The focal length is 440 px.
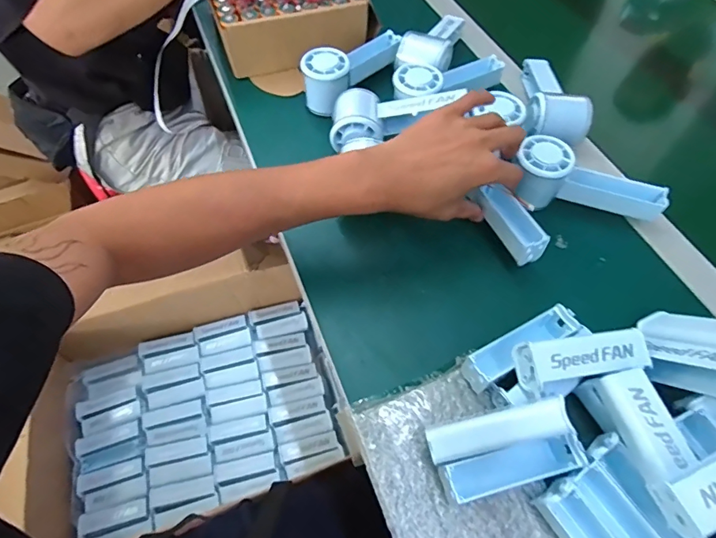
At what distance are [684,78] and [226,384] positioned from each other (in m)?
1.54

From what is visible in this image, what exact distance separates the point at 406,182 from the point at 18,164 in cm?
121.4

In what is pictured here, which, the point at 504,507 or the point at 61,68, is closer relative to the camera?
the point at 504,507

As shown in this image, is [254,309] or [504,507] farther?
[254,309]

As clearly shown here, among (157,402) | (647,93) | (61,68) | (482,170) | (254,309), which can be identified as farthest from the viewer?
(647,93)

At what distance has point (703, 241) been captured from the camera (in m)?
1.17

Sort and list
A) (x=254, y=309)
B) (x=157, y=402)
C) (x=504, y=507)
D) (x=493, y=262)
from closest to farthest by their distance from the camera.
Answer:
(x=504, y=507)
(x=493, y=262)
(x=157, y=402)
(x=254, y=309)

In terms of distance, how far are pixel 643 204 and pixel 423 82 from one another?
0.27 m

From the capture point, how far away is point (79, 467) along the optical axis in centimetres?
73.4

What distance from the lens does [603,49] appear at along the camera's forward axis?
139.0 centimetres

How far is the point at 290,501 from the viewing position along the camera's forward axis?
0.53 metres

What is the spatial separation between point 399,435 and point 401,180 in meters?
0.20

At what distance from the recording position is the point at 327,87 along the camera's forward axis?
0.52 m

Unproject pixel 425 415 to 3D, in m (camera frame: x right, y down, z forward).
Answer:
(0.055, 0.119, 0.355)

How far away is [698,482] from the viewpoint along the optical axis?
0.26 metres

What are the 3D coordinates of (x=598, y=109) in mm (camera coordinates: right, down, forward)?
(825, -548, 1498)

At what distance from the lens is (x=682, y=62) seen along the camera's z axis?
1294 mm

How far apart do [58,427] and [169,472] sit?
0.19 m

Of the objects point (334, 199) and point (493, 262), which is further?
point (493, 262)

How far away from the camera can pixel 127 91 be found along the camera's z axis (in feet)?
2.35

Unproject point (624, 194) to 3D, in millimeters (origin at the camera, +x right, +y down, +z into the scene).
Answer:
(269, -75, 441)

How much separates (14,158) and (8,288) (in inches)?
44.27

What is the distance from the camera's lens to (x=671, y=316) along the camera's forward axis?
37.8cm
